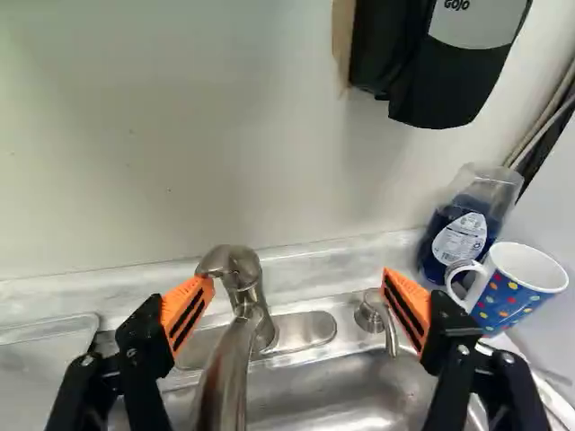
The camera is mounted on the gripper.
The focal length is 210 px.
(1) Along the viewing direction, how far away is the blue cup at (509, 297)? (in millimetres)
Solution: 275 mm
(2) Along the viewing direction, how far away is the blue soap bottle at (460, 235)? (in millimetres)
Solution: 326 mm
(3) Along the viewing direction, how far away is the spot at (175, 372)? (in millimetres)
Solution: 310 mm
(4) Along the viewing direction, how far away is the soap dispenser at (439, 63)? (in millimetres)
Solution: 160 mm
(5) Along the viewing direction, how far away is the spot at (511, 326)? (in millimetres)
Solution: 312 mm
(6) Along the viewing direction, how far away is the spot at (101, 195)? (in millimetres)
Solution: 270 mm
